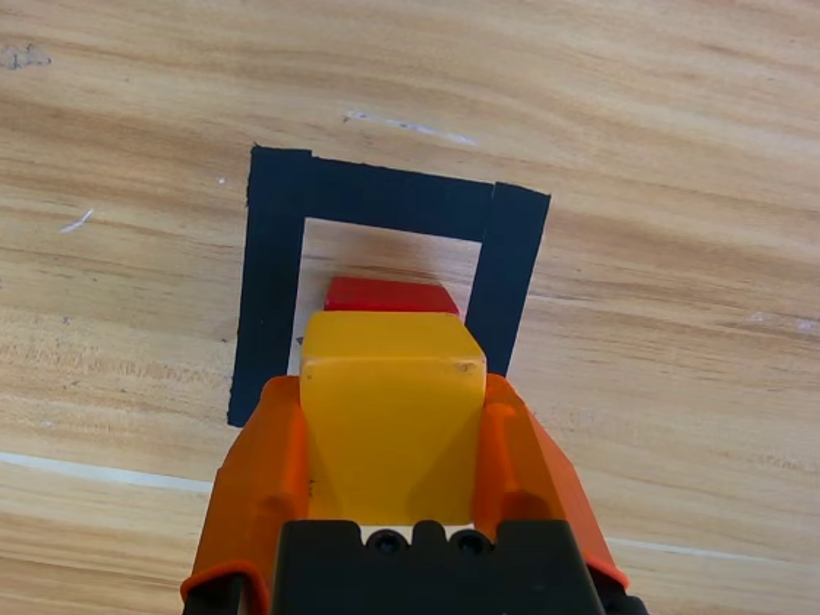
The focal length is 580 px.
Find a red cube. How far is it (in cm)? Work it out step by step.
Location: (391, 297)
Opposite edges: (326, 292), (455, 302)
Size in the image = sqrt((455 - 326)^2 + (302 - 292)^2) = 129 px
Real size ≈ 4.2 cm
Distance from the camera = focal length * real size / size in the image = 580 * 4.2 / 129 = 18.9 cm
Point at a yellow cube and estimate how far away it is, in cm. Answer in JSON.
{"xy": [391, 418], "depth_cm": 13.0}
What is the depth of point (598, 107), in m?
0.187
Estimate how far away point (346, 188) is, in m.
0.196
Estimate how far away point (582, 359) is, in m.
0.215
